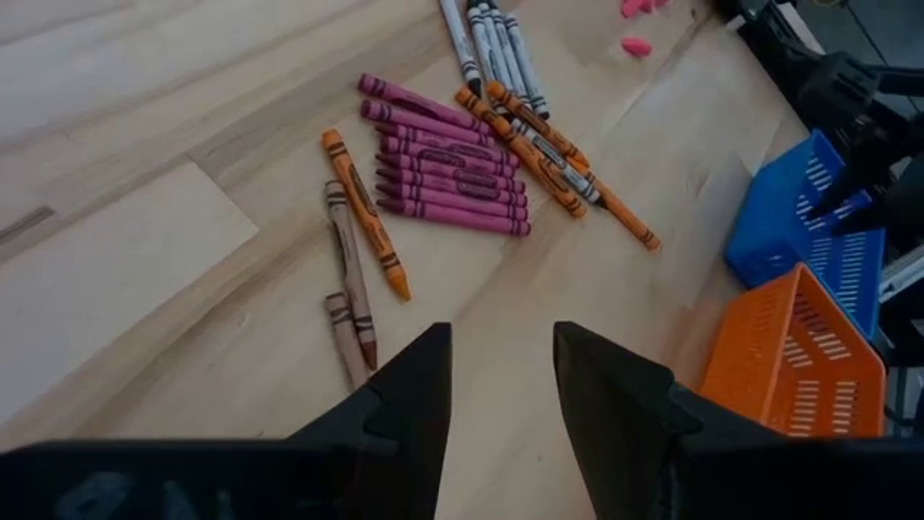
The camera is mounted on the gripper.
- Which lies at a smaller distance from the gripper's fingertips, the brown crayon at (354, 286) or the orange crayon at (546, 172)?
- the brown crayon
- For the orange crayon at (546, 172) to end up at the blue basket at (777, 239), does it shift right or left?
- right
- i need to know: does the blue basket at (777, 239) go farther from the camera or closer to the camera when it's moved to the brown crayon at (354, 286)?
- closer
